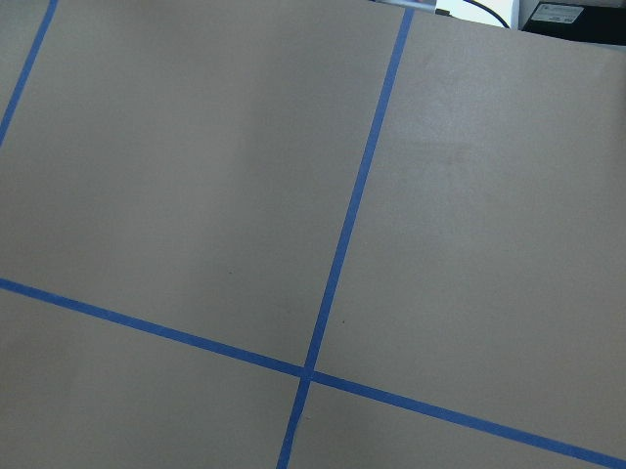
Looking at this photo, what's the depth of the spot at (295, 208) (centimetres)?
46.3
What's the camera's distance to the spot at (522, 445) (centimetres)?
41.1
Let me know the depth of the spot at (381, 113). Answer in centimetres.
47.5
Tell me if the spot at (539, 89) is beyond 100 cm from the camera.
No.
